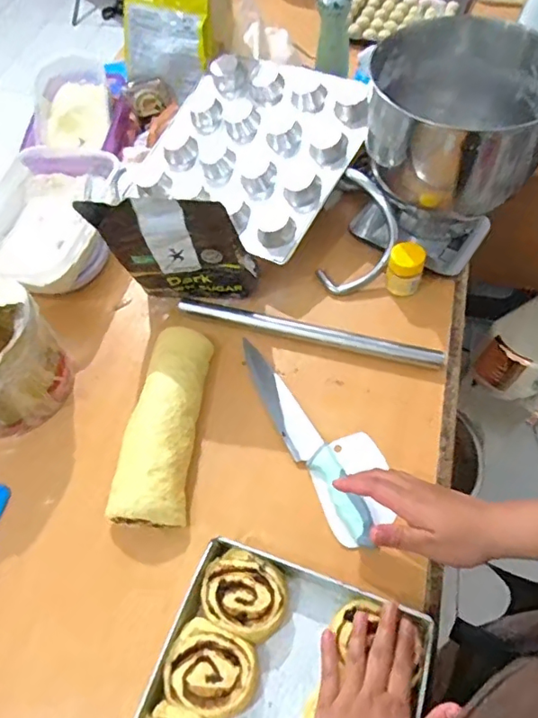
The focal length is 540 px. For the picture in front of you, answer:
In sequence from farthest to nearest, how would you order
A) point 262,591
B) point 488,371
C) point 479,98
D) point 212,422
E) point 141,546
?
point 488,371, point 479,98, point 212,422, point 141,546, point 262,591

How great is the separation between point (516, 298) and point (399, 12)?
70.9cm

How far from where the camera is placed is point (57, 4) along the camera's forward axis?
237.2 centimetres

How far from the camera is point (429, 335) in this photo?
711 mm

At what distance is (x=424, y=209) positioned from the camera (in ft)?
2.288

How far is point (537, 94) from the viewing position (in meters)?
0.679

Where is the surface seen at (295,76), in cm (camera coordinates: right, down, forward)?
(4.0, -42.9, 81.8)

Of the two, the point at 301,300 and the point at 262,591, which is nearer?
the point at 262,591

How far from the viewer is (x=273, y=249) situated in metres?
0.727

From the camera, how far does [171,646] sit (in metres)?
0.512

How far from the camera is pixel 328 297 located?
0.757 metres

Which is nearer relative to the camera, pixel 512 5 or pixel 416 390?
pixel 416 390

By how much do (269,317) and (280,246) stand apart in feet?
0.314

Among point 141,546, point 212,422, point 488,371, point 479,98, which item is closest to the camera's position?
point 141,546

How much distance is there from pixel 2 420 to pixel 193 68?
65.1 cm

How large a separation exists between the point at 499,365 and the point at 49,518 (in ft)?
2.717

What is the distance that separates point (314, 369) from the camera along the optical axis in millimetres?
693

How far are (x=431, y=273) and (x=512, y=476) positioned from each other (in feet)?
2.582

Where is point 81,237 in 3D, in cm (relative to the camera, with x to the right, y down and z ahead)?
(-26.3, -17.0, 75.6)

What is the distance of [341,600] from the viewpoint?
1.797 ft

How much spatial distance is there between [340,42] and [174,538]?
2.360 ft

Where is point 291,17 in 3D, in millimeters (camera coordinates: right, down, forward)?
(51, -765, 1208)

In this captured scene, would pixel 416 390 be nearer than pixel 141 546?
No
